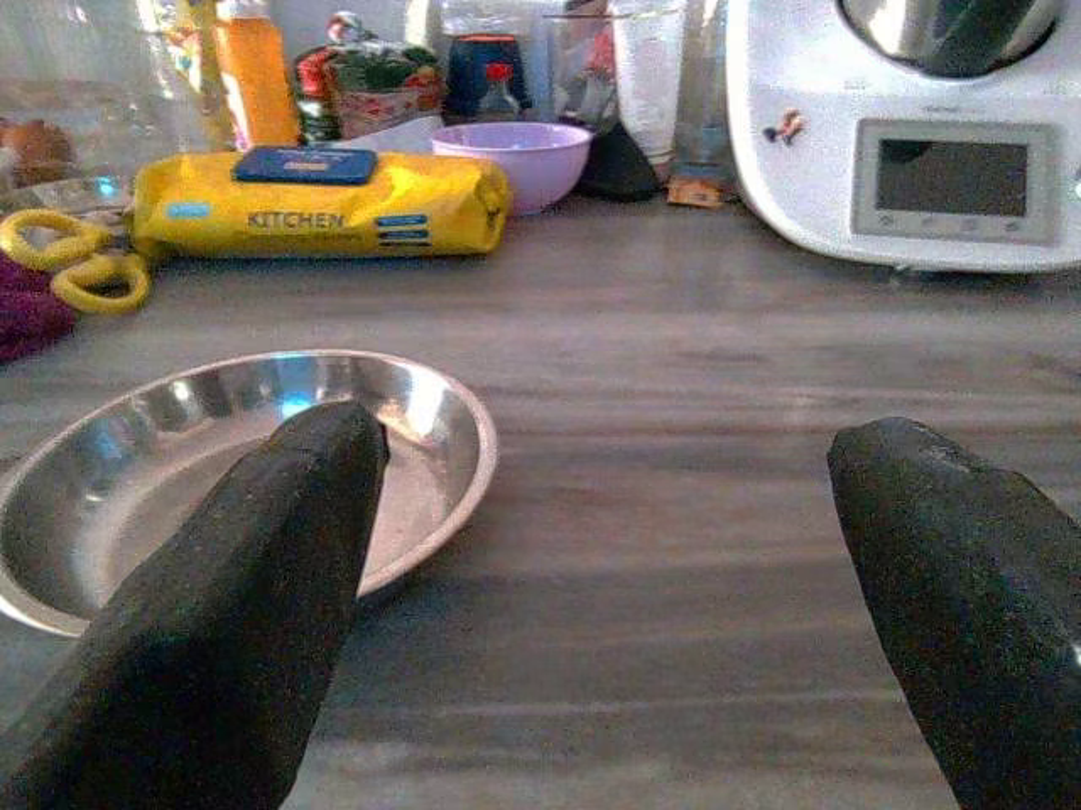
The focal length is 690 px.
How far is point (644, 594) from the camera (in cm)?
21.1
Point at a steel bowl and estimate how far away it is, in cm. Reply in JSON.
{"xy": [103, 493], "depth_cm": 23.2}
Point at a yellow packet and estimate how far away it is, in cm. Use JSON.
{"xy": [426, 203], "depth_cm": 43.6}
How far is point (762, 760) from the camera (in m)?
0.164
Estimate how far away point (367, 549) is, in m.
0.093
